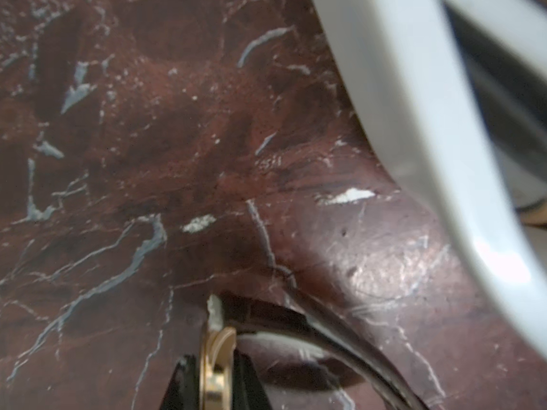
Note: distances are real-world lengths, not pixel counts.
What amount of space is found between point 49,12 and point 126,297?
0.092 m

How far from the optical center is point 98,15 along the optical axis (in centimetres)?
8.7

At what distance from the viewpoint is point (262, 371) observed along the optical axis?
12.2cm

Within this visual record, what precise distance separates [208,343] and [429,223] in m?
0.076

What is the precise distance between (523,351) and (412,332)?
36 mm

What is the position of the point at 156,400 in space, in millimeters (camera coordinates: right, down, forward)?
(-46, 71, 123)

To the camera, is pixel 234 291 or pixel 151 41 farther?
pixel 234 291

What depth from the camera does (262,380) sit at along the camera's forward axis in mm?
122

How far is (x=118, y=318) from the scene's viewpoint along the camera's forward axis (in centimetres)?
11.3

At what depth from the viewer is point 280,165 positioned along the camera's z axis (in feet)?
0.341

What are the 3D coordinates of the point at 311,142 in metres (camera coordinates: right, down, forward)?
(0.011, -0.018, 0.103)

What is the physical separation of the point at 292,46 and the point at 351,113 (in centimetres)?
2.6

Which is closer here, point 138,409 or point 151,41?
point 151,41

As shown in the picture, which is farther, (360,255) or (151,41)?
(360,255)

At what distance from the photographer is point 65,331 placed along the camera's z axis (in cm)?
11.3

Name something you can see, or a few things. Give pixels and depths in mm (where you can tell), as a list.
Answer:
- watch (217,346): 80 mm
- dark strap (326,337)

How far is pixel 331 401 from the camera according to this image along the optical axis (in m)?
0.127

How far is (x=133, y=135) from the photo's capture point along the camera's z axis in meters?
0.097
